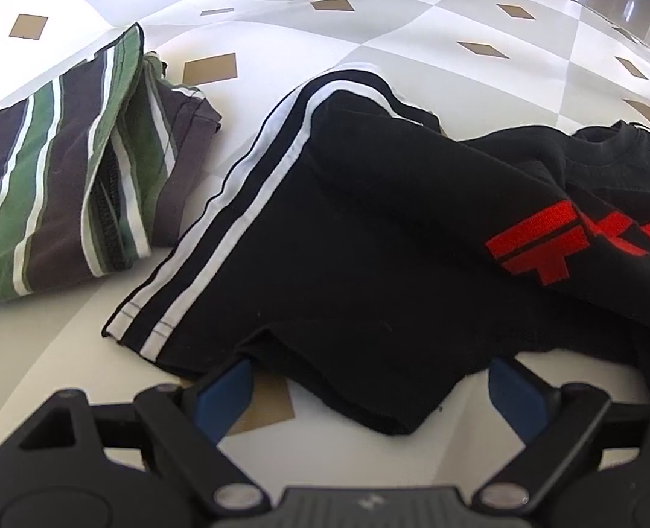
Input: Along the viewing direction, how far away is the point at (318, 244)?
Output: Maybe 20.9 cm.
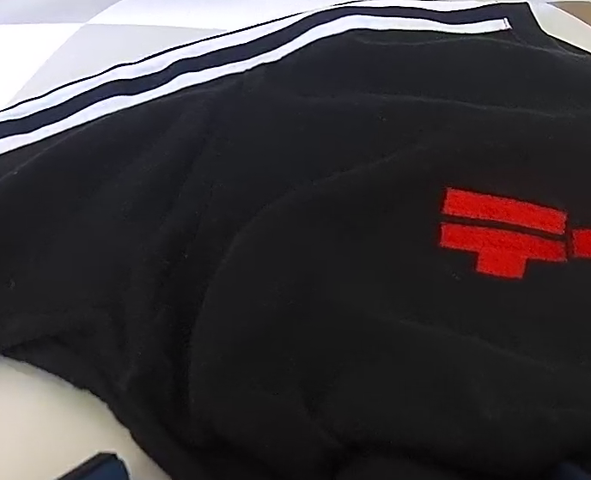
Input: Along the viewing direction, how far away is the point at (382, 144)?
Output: Maybe 21.6 cm.
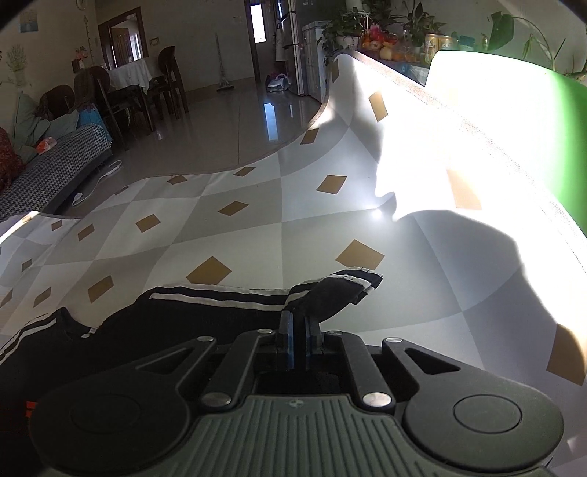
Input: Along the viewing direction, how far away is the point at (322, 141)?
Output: Maybe 52.5 cm.
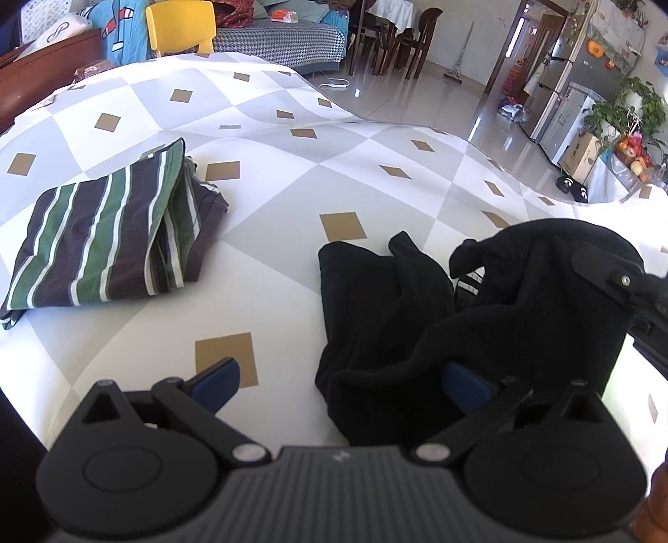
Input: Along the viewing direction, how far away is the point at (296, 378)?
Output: Maybe 20.9 cm.
